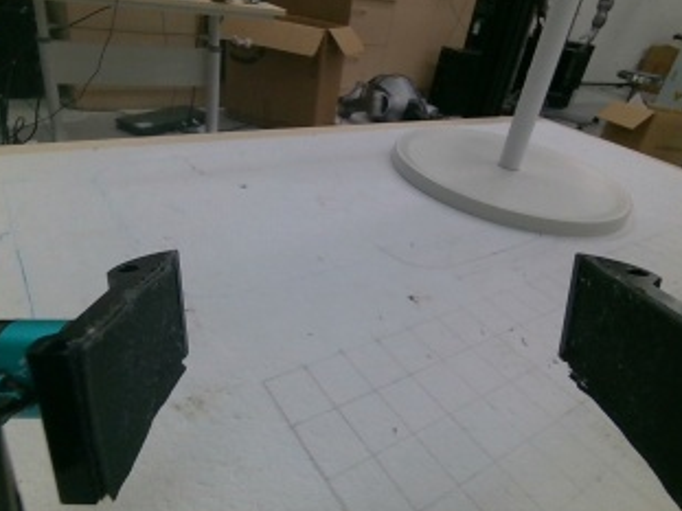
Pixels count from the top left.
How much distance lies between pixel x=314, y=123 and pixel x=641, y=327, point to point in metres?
approx 2.34 m
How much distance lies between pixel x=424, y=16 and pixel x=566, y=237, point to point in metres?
approx 3.09 m
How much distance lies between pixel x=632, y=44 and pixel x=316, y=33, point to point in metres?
approx 2.92 m
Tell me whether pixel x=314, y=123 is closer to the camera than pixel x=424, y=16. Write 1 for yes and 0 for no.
1
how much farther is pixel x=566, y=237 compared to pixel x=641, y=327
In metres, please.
Pixel x=566, y=237 sits 0.27 m further back.
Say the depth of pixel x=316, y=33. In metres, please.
2.06 m from the camera.
